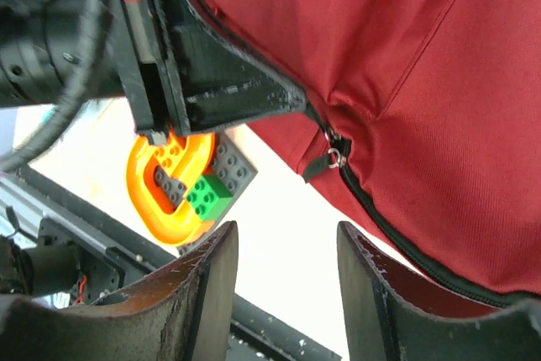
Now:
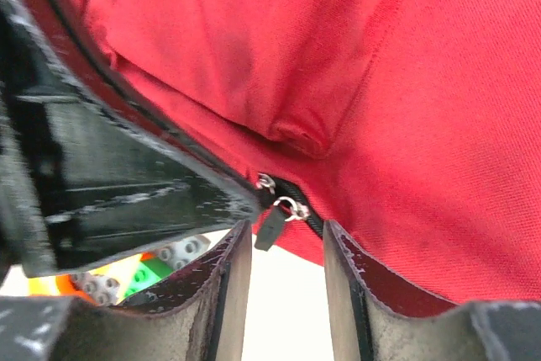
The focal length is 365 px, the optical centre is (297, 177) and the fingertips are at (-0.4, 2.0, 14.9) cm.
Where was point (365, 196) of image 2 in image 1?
[389, 158]
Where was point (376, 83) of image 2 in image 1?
[424, 63]
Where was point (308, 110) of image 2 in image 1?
[365, 79]
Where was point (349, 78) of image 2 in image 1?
[401, 55]
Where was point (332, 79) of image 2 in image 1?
[387, 54]
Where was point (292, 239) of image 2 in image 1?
[329, 181]
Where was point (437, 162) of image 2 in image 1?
[452, 141]
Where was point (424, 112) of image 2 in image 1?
[455, 98]
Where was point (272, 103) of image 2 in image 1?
[332, 75]
